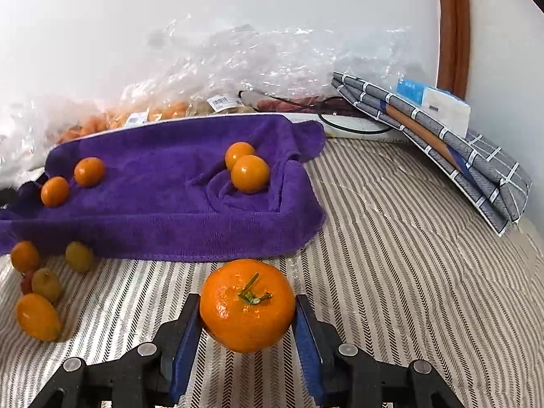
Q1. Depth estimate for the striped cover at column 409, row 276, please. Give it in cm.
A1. approx. 15 centimetres

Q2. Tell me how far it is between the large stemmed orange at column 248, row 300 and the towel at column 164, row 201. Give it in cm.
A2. approx. 17 centimetres

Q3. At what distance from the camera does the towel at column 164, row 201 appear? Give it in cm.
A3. approx. 23 centimetres

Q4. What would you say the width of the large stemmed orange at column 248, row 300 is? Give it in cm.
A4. approx. 4 centimetres

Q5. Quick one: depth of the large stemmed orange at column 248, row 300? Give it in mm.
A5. approx. 97 millimetres

